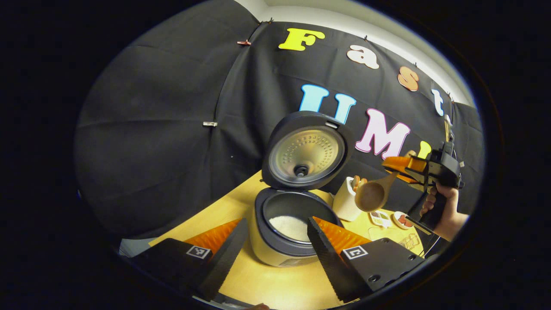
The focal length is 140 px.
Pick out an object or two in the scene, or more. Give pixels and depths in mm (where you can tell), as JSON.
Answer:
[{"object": "rice cooker", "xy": [275, 252], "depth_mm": 204}, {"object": "wooden spoon", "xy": [371, 196]}, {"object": "white chopstick holder", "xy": [345, 202], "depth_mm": 517}]

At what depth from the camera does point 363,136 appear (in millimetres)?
696

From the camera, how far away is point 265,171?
0.36 metres

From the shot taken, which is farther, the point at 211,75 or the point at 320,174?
the point at 211,75

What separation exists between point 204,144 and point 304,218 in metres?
0.77

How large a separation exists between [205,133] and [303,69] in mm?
761

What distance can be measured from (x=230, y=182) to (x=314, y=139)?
32.34 inches

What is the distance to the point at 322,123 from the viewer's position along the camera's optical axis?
27.7cm

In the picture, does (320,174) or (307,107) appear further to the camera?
(307,107)

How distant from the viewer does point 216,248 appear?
0.246 feet

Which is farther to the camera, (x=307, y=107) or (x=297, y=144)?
(x=307, y=107)

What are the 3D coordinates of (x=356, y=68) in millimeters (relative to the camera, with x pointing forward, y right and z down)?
(571, 484, -632)

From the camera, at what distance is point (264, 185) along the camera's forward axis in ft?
2.23

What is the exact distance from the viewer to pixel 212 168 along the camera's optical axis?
2.936ft

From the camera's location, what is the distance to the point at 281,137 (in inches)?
11.74

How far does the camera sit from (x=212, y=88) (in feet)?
2.20

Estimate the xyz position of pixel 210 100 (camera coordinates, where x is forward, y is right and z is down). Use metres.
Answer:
(0.702, -0.417, -0.406)

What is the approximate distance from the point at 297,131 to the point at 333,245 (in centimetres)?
25.8
